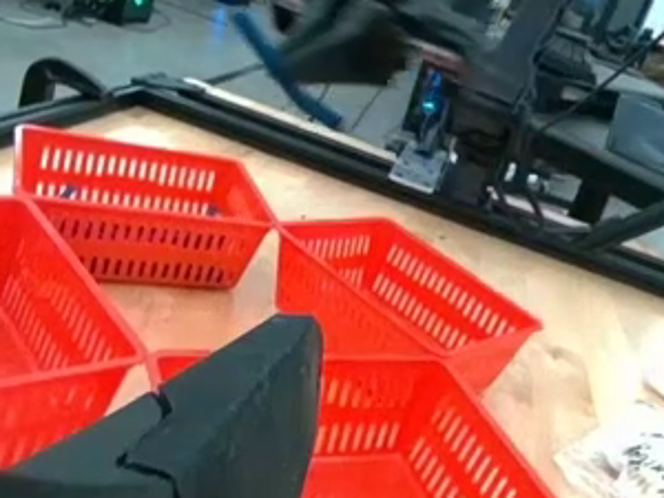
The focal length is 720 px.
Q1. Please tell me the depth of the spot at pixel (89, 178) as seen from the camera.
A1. 0.524 metres

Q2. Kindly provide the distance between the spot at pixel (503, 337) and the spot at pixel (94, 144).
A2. 0.310 metres

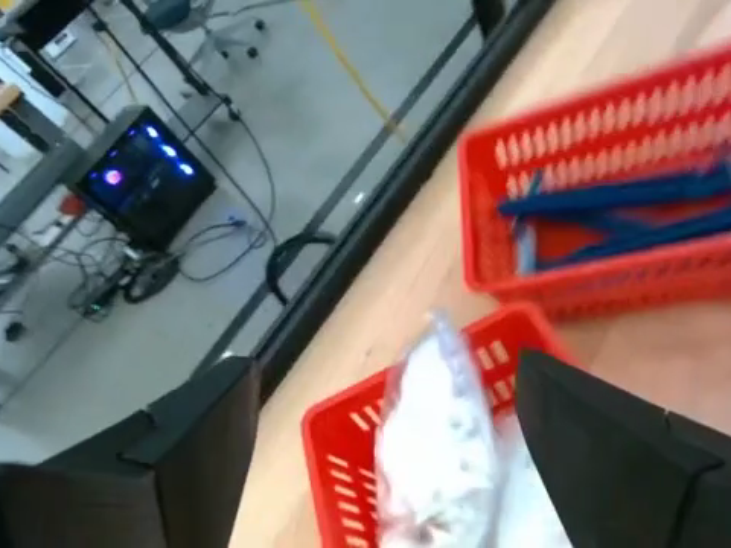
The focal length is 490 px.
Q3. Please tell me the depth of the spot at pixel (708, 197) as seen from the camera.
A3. 0.249 metres

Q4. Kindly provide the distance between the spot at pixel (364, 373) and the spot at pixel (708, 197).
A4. 0.200 metres

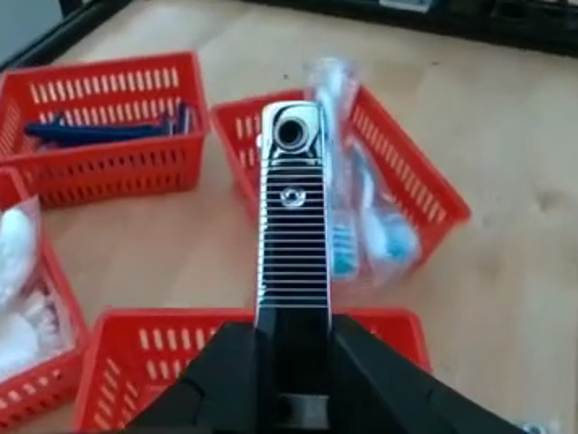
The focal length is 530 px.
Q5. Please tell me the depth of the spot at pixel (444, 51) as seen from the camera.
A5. 0.547 metres

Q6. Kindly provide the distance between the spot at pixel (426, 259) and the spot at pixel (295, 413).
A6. 0.275 metres

